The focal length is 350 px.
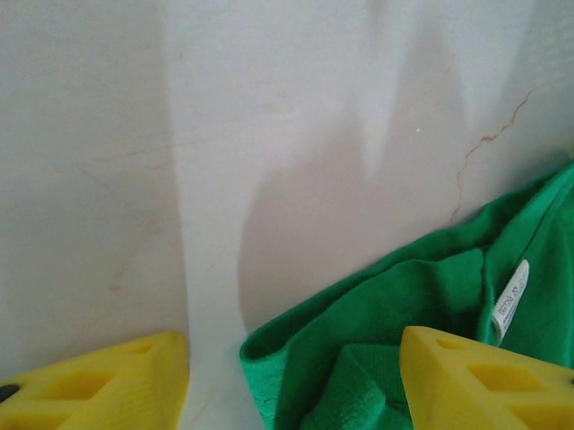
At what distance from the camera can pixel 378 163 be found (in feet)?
0.413

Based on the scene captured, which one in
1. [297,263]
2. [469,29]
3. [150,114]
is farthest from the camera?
[469,29]

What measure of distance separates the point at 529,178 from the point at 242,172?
0.151 metres

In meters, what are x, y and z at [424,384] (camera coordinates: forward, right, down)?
(0.078, 0.030, 0.038)

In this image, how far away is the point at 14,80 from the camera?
0.076 meters

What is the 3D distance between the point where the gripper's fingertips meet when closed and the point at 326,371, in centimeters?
2.0

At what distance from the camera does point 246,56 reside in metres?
0.102

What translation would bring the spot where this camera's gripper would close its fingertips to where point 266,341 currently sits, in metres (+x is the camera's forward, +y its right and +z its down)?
(0.010, -0.008, 0.002)

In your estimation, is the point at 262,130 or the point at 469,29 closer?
the point at 262,130

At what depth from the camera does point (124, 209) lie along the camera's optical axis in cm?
8.6

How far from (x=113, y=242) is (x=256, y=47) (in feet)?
0.221

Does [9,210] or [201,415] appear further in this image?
[201,415]

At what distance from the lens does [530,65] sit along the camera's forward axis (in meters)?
0.173

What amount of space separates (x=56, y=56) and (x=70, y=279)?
0.051 metres

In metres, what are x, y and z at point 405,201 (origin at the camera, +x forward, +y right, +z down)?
(0.132, 0.044, -0.005)

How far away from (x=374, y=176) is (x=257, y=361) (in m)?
0.072

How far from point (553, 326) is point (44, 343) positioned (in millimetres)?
179

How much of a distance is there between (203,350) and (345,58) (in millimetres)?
102

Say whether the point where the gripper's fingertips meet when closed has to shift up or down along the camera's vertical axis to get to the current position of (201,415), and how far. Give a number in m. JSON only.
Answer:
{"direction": "down", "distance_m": 0.020}

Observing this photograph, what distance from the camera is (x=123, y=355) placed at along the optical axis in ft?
0.247

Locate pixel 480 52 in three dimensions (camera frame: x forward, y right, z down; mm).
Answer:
(154, 85, -72)

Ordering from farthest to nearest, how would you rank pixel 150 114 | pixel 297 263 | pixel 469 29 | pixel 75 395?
1. pixel 469 29
2. pixel 297 263
3. pixel 150 114
4. pixel 75 395

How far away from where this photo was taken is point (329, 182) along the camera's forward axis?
116 mm

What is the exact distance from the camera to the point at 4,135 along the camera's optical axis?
7.5 centimetres

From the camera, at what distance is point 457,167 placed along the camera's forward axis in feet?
0.482

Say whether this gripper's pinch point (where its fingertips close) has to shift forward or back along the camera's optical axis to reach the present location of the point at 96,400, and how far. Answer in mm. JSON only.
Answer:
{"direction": "back", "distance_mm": 35}

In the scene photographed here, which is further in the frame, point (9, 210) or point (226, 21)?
point (226, 21)
